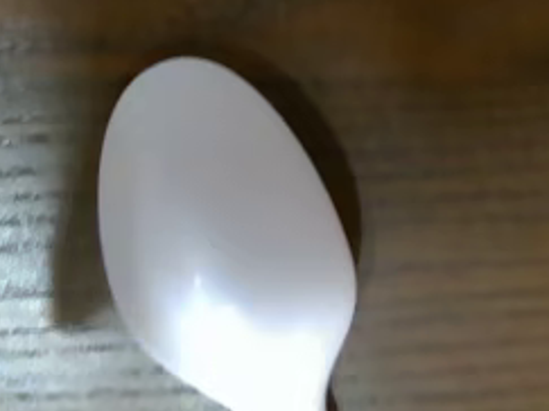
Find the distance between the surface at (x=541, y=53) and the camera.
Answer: 97 millimeters
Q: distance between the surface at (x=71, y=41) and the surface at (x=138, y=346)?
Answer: 47 millimeters
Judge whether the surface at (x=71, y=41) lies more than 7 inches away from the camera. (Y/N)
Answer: N
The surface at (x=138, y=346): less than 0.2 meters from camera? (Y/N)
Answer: Y
